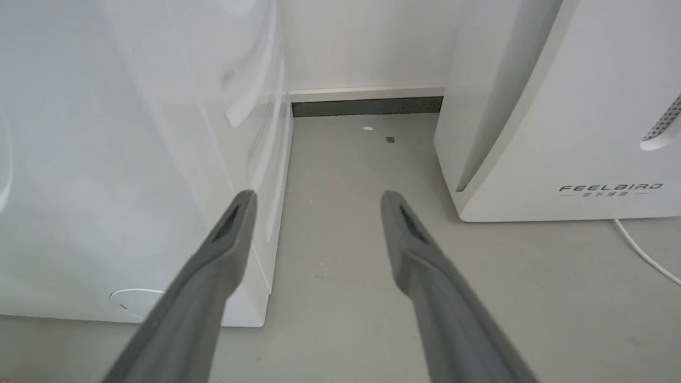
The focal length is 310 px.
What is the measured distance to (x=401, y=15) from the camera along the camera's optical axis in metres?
0.603

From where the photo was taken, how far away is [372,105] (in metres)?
0.753

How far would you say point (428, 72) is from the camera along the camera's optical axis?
0.689 metres

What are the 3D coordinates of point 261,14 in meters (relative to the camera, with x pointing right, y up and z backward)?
(-0.111, 0.246, -0.420)

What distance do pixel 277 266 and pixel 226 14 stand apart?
1.189ft

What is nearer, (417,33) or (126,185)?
(126,185)

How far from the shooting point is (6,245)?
9.82 inches

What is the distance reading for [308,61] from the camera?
2.193 ft

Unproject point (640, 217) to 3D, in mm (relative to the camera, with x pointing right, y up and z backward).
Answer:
(486, -42, -533)

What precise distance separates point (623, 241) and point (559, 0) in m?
0.418

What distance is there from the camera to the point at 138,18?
0.140 meters

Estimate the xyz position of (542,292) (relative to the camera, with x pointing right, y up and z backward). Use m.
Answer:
(0.290, -0.146, -0.475)

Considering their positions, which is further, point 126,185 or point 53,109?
point 126,185

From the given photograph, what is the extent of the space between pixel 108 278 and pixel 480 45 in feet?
1.695

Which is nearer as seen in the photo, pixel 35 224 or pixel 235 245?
pixel 235 245

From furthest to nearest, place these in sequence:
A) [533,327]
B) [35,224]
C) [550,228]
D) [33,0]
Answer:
[550,228]
[533,327]
[35,224]
[33,0]

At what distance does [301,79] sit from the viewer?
70.1 cm

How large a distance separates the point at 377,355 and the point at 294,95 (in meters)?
0.563

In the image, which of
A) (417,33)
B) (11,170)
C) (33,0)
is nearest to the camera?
(33,0)

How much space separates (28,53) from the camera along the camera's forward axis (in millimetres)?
128

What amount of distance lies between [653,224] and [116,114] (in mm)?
756

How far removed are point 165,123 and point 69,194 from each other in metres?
0.106

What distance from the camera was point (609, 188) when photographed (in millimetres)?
466
